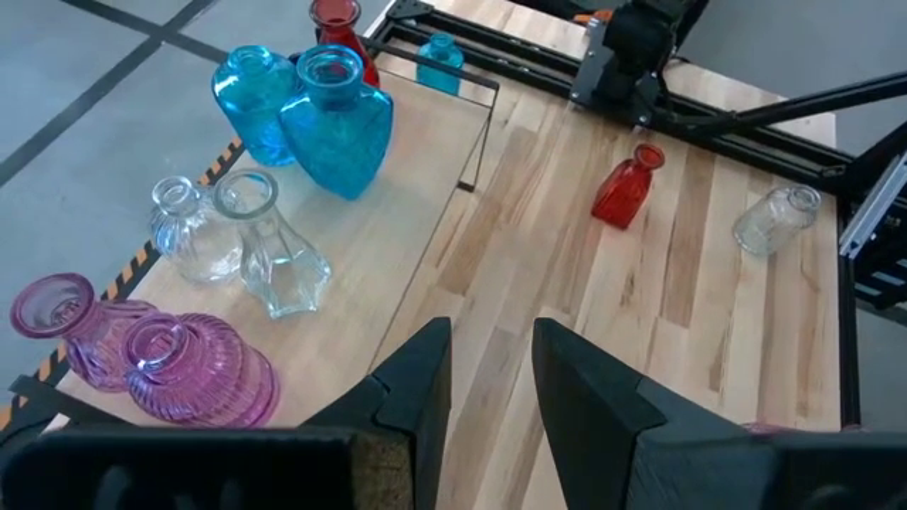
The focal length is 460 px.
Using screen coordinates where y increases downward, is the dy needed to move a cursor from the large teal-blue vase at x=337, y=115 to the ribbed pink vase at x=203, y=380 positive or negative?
Positive.

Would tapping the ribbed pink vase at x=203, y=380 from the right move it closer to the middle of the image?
No.

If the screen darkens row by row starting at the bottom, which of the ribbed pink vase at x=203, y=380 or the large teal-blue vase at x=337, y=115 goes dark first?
The ribbed pink vase.

